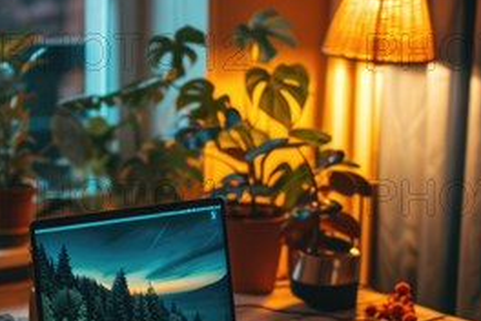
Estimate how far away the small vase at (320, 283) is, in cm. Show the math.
Opposite edges: (289, 279), (359, 279)
Actual size ≈ 14.0 cm
Size in the image = 359 - 289 = 70 px
Focal length ≈ 1060 px
Depth = focal length × actual size / size in the image = 1060 × 14.0 / 70 = 212.0 cm
